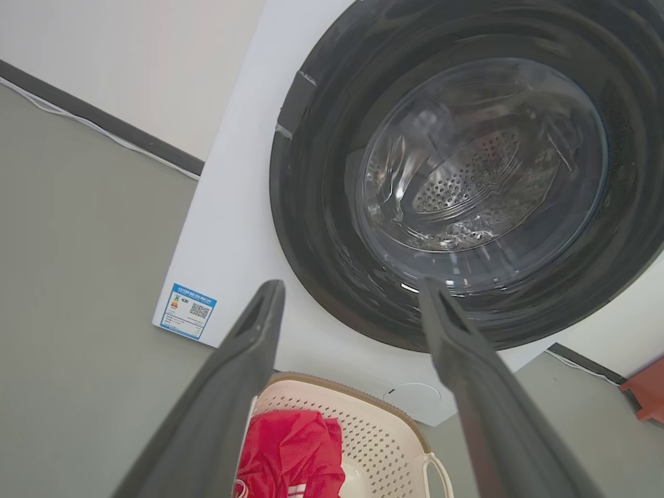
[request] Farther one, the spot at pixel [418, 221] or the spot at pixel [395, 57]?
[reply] The spot at pixel [418, 221].
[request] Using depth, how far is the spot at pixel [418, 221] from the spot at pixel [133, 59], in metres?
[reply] Approx. 0.88 m.
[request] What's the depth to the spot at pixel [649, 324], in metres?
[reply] Approx. 0.97 m.
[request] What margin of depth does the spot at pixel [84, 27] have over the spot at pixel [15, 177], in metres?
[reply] Approx. 0.15 m.
